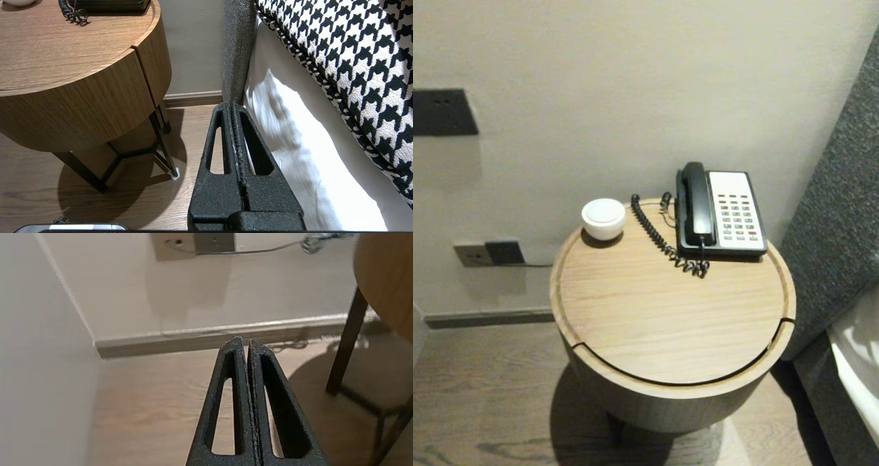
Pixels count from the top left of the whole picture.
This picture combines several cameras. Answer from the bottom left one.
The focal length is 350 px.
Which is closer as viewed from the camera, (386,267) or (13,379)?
(386,267)

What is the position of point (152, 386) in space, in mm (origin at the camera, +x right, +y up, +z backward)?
(-164, -111, -1066)

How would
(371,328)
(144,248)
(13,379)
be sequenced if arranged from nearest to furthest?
1. (13,379)
2. (144,248)
3. (371,328)

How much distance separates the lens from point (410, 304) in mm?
414

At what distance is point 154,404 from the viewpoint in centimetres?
102.9

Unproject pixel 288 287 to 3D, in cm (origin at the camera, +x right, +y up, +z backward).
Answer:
(21.5, 16.4, -91.8)

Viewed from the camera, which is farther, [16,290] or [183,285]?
[183,285]

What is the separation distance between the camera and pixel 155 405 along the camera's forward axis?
1.03 m

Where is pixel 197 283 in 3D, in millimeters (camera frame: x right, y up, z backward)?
(-22, 172, -913)

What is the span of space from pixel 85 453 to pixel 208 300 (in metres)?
0.53

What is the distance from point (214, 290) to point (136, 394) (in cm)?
39.1

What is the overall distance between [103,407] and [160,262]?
46.2cm

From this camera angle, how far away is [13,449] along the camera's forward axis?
611 millimetres

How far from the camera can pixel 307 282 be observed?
0.90 m

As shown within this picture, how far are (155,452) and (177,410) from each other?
0.451ft

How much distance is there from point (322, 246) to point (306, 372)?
1.246ft

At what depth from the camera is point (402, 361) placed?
1.00 metres

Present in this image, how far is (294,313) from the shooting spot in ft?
3.28

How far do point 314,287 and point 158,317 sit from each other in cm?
43.8

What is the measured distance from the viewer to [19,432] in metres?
0.63

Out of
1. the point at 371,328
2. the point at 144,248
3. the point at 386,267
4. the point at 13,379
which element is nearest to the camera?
the point at 386,267

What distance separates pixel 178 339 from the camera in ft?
3.56

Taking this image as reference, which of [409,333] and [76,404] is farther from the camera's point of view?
[76,404]
